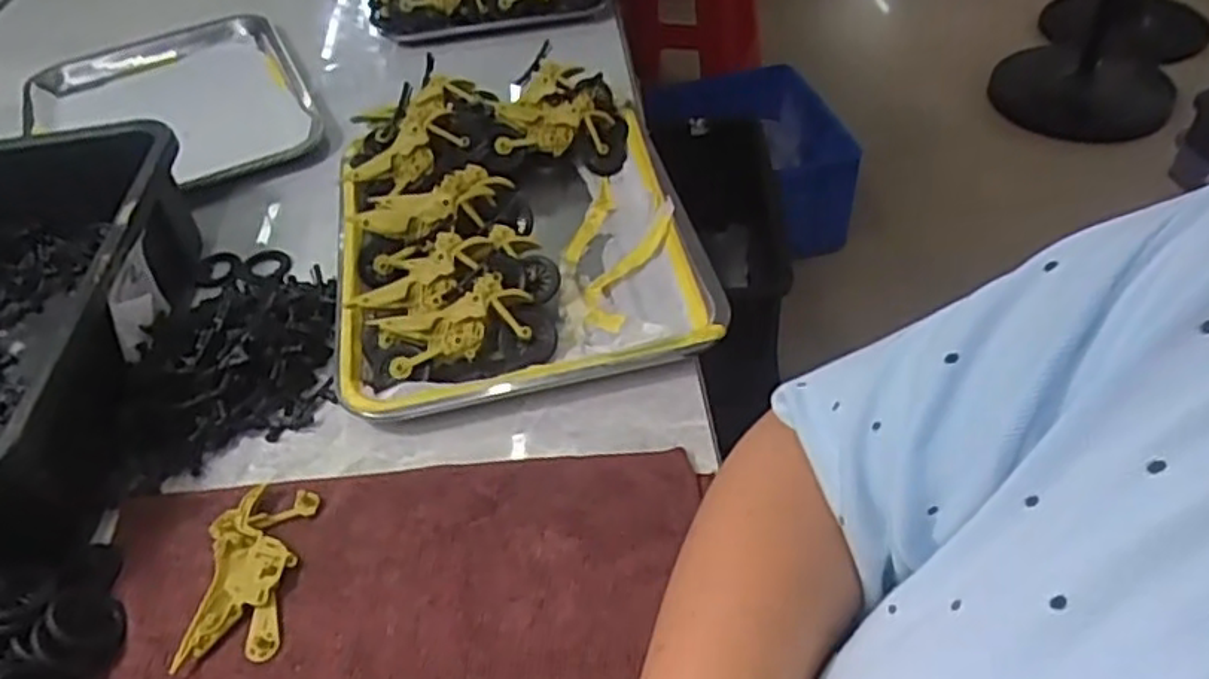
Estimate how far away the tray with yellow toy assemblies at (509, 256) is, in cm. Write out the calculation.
Opposite edges: (340, 299), (725, 299)
Real span ≈ 28.9 cm
Span in pixels = 725 - 340 = 385 px
Focal length ≈ 840 px
Distance = focal length × real span / span in pixels = 840 × 28.9 / 385 = 63.1 cm
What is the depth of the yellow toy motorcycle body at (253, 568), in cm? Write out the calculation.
Opposite edges: (317, 494), (170, 674)
Real span ≈ 12.5 cm
Span in pixels = √((317 - 170)² + (674 - 494)²) = 232 px
Distance = focal length × real span / span in pixels = 840 × 12.5 / 232 = 45.3 cm
